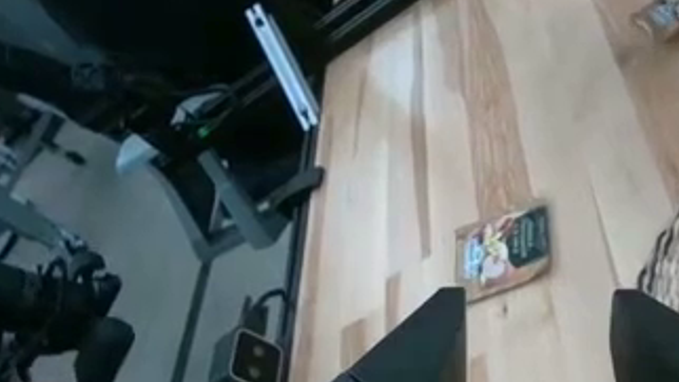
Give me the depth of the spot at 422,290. 489mm
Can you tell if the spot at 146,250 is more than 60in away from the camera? yes
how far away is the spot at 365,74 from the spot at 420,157 195mm
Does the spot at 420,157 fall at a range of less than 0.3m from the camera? no
